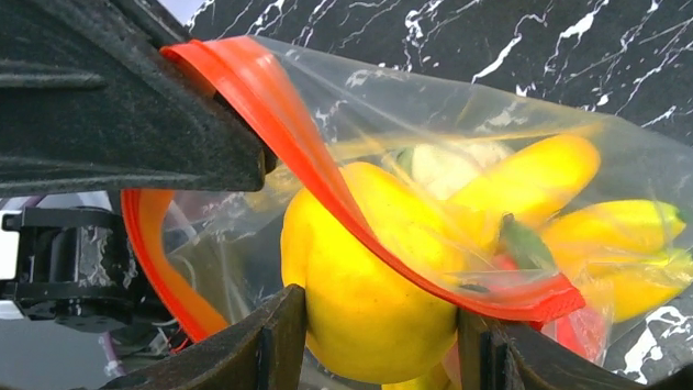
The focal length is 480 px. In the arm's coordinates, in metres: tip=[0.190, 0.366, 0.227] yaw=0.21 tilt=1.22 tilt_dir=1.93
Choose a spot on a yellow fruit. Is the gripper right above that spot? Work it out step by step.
Yellow fruit: at (381, 325)
Spot straight below the gripper: (383, 294)
Offset right in the image ≈ 0.006 m
Offset up in the image ≈ -0.011 m
Image right, in the arm's axes = (cos(yaw), sin(yaw)) = (cos(0.21), sin(0.21)) = (0.978, 0.208)
Image up, in the arm's axes = (-sin(yaw), cos(yaw)) = (-0.208, 0.978)
Move = offset right × image right + offset up × image up = 0.006 × (0.978, 0.208) + (-0.011) × (-0.208, 0.978) = (0.008, -0.010) m
Target = tip + move = (0.190, 0.366) + (0.008, -0.010) = (0.198, 0.356) m
Length of the move = √(0.008² + (-0.010)²) = 0.013 m
Lined up (within 0.02 m)? 0.013 < 0.02, so yes
